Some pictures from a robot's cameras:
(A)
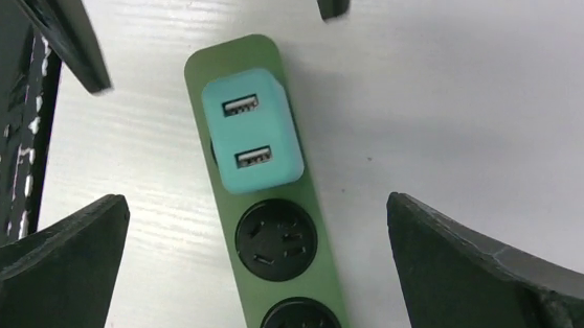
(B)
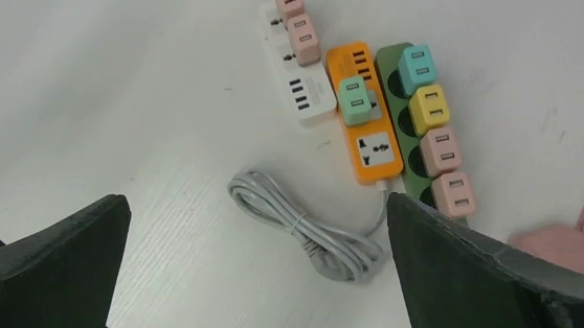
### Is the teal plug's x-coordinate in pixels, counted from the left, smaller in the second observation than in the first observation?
No

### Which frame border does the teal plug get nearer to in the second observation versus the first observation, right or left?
Right

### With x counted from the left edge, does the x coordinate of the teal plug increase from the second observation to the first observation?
No

